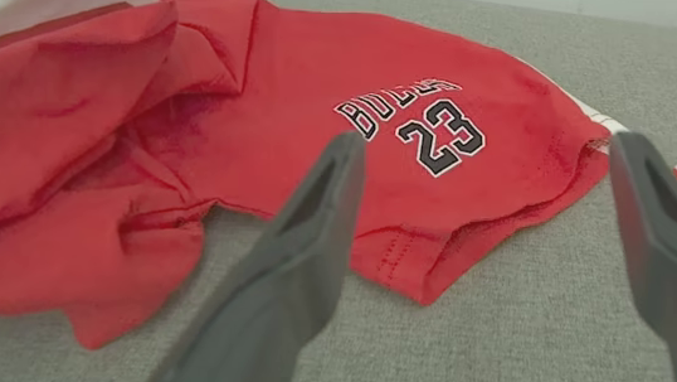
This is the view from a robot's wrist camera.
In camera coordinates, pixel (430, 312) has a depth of 232 mm.
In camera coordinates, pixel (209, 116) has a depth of 293 mm.
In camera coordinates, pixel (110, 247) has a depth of 215 mm.
